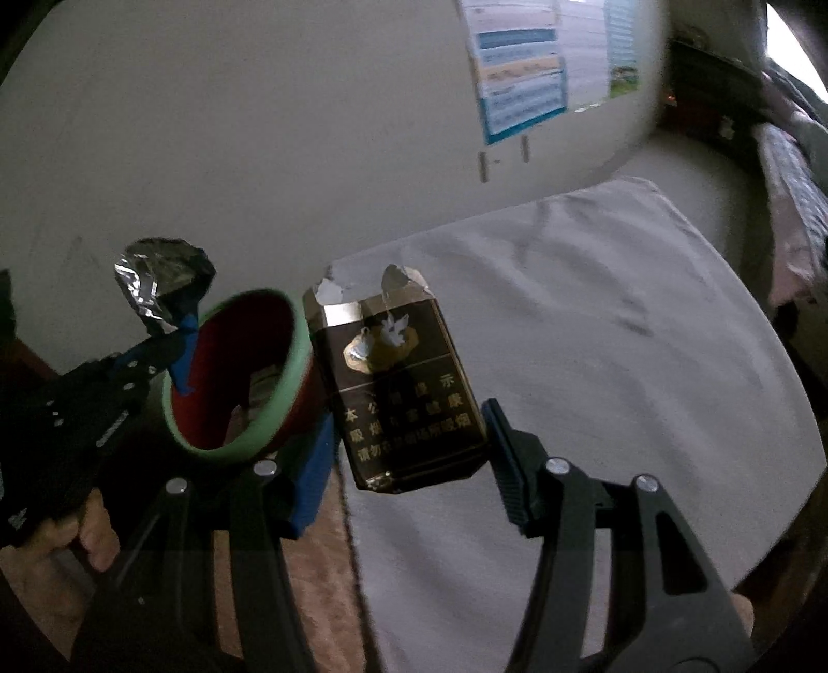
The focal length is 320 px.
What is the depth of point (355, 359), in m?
0.111
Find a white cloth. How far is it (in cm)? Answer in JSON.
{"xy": [614, 335], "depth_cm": 26.9}
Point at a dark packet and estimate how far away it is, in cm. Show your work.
Position in the image: (407, 414)
Edge pixels: (330, 400), (458, 358)
Size in the image = √((458 - 330)² + (400 - 358)²) = 135 px
Actual size ≈ 4.6 cm
Distance from the camera = focal length · actual size / size in the image = 320 · 4.6 / 135 = 10.9 cm
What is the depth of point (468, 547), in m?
0.200
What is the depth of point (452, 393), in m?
0.104
